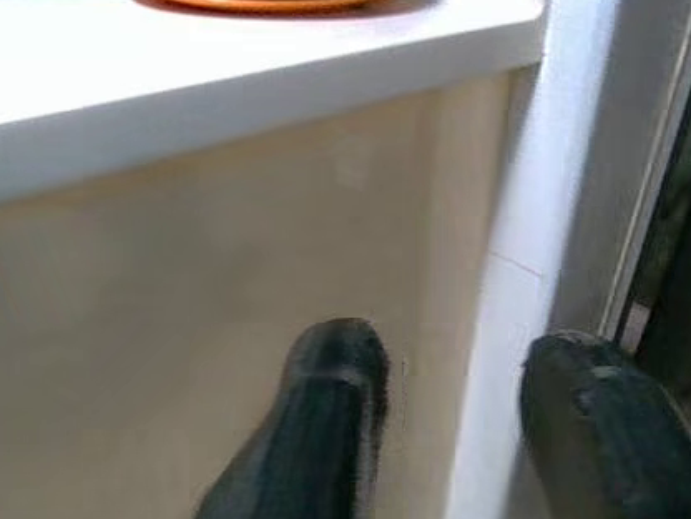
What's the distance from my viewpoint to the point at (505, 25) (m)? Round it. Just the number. 0.51
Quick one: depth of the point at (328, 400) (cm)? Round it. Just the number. 7
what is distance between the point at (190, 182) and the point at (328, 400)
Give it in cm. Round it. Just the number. 34
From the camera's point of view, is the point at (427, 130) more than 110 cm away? No.
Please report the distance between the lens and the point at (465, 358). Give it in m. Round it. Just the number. 0.72
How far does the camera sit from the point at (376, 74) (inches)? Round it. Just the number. 17
